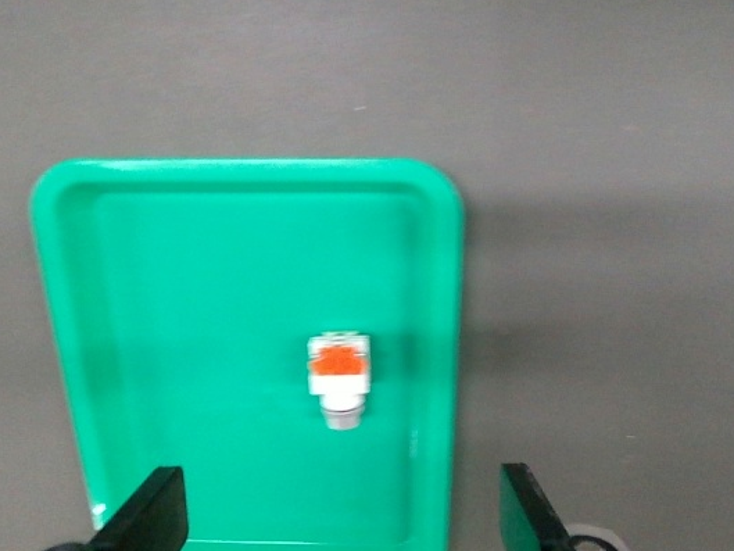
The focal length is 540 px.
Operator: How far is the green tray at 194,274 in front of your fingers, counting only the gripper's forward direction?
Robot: about 20.5 cm
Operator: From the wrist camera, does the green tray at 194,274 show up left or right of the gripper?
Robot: left
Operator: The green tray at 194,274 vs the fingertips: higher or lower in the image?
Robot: higher
